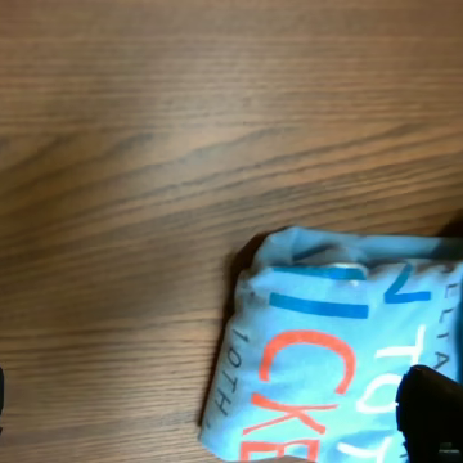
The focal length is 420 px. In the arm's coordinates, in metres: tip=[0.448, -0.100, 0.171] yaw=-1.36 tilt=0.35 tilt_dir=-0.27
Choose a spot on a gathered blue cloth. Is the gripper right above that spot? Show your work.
Gathered blue cloth: pixel (363, 306)
Spot straight below the gripper: (156, 243)
Gap right in the picture ≈ 0.109 m
Gap up in the picture ≈ -0.026 m
Picture right, in the arm's axes = (cos(yaw), sin(yaw)) = (cos(-1.36), sin(-1.36)) = (0.209, -0.978)
Picture up, in the arm's axes = (-sin(yaw), cos(yaw)) = (0.978, 0.209)
Move = gap right × picture right + gap up × picture up = 0.109 × (0.209, -0.978) + (-0.026) × (0.978, 0.209) = (-0.003, -0.112) m
Target = tip + move = (0.448, -0.100) + (-0.003, -0.112) = (0.445, -0.212) m
Distance to move = √((-0.003)² + (-0.112)²) = 0.112 m
Lined up (within 0.02 m)? 0.112 ≥ 0.02, so no
